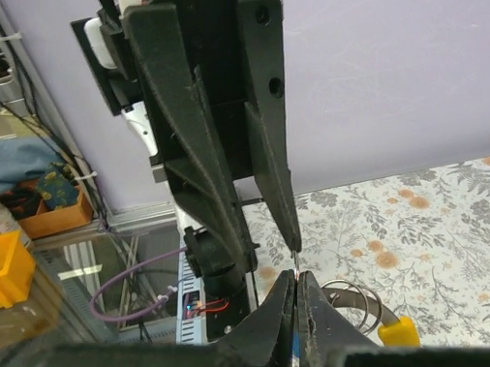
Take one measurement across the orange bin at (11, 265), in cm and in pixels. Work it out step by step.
Real size ≈ 13.4 cm
Opposite edges: (11, 232), (11, 306)
Size in pixels = 306 - 232 = 74 px
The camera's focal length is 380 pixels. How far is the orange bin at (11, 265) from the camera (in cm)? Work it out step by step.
Distance from the camera = focal length · real size / size in pixels = 380 · 13.4 / 74 = 68.8 cm
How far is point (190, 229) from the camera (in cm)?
52.8
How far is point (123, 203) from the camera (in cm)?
83.6
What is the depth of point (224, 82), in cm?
19.5
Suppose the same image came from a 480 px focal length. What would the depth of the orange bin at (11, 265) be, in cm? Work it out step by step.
Distance from the camera = focal length · real size / size in pixels = 480 · 13.4 / 74 = 86.9 cm
